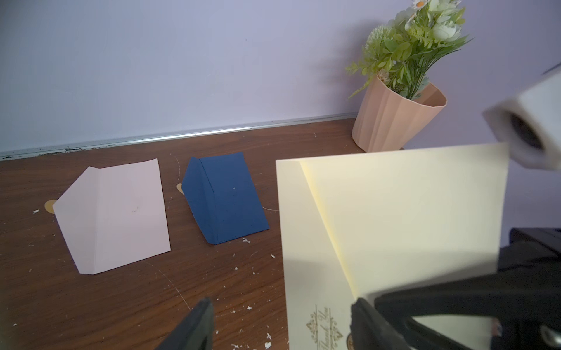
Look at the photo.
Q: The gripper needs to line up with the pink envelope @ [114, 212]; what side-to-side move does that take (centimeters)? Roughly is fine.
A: Roughly 31 centimeters left for the pink envelope @ [114, 212].
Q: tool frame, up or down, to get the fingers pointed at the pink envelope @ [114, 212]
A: To aim directly at the pink envelope @ [114, 212], the end effector must shift, in its own frame, down.
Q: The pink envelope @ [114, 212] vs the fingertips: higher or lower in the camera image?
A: The pink envelope @ [114, 212] is higher in the camera image.
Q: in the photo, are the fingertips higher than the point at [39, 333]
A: Yes.
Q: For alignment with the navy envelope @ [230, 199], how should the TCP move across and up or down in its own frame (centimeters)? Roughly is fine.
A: To center the navy envelope @ [230, 199] on the tool axis, the gripper moves 11 centimeters left and 12 centimeters down.
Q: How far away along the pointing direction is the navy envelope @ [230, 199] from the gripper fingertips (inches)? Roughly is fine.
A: Estimated 12 inches.
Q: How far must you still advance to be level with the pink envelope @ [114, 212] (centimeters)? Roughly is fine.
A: The pink envelope @ [114, 212] is 25 centimeters ahead.
